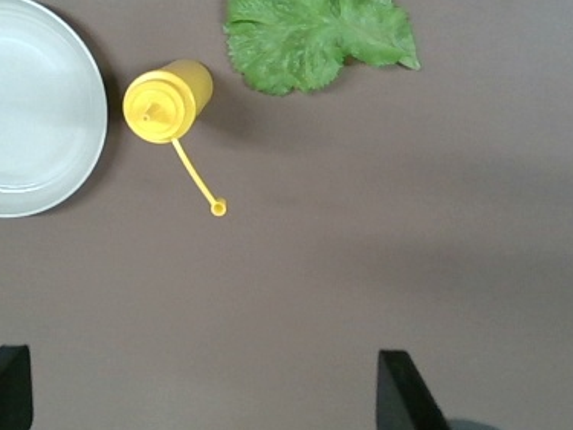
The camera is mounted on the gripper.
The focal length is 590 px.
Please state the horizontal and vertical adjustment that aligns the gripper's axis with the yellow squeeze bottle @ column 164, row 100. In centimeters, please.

Shift 4.0 cm to the left and 6.5 cm up.

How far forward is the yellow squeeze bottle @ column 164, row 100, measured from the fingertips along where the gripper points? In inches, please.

Close to 8.6 in.

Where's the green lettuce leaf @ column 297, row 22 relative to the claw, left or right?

Right, I think.

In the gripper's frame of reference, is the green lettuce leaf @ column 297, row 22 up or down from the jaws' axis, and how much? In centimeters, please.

The up/down offset of the green lettuce leaf @ column 297, row 22 from the tool axis, in gripper coordinates, is 12.5 cm up.

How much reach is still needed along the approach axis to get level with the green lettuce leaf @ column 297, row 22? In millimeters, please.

348 mm more.

